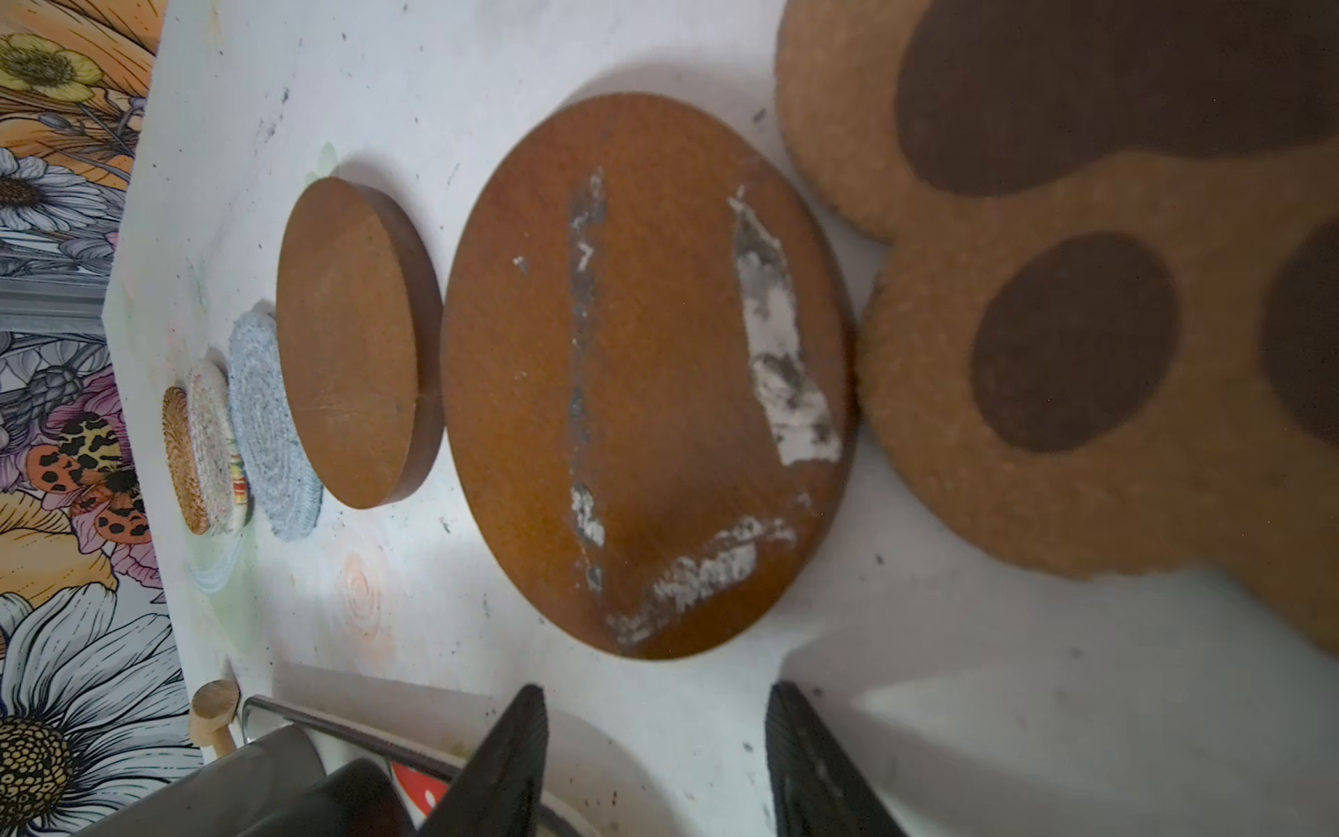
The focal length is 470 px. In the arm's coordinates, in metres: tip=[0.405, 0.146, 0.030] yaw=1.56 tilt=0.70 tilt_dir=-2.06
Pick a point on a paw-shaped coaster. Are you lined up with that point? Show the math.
Paw-shaped coaster: pixel (1090, 164)
Going straight down, the gripper lands at: (697, 665)
Gap right in the picture ≈ 0.058 m
Gap up in the picture ≈ 0.087 m
Picture right, in the arm's axes = (cos(yaw), sin(yaw)) = (cos(1.56), sin(1.56)) = (0.011, 1.000)
Picture up, in the arm's axes = (-sin(yaw), cos(yaw)) = (-1.000, 0.011)
Move = gap right × picture right + gap up × picture up = 0.058 × (0.011, 1.000) + 0.087 × (-1.000, 0.011) = (-0.086, 0.059) m
New position = tip + move = (0.405, 0.146) + (-0.086, 0.059) = (0.319, 0.205) m
Distance to move = √((-0.086)² + 0.059²) = 0.104 m
Lined up (within 0.02 m)? 0.104 ≥ 0.02, so no
